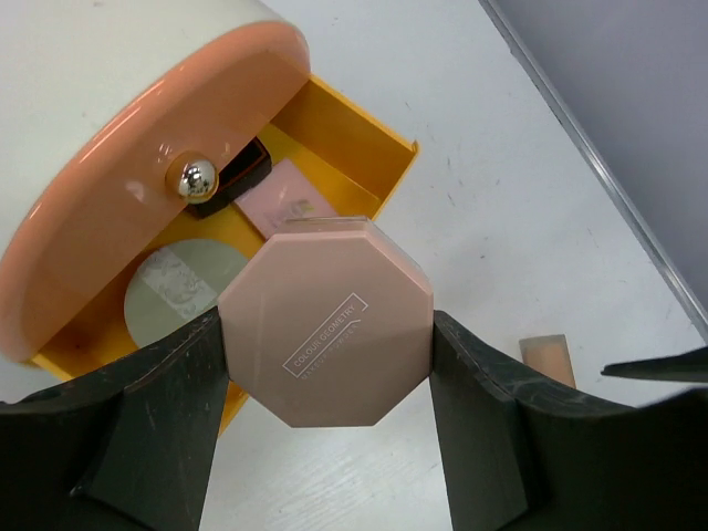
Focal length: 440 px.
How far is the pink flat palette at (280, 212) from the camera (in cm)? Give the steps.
Physical span ≈ 5.2 cm
Endpoints: (260, 231), (312, 184)
Span in the image = sqrt((312 - 260)^2 + (231 - 184)^2) = 70 px
Depth = focal length * physical span / span in the image = 440 * 5.2 / 70 = 32.7 cm
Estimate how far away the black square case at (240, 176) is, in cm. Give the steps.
Physical span ≈ 6.5 cm
Endpoints: (199, 218), (267, 150)
Span in the image = sqrt((267 - 199)^2 + (218 - 150)^2) = 96 px
Depth = focal length * physical span / span in the image = 440 * 6.5 / 96 = 29.8 cm
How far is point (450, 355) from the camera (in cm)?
11.1
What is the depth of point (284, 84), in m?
0.237
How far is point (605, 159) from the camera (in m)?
0.553
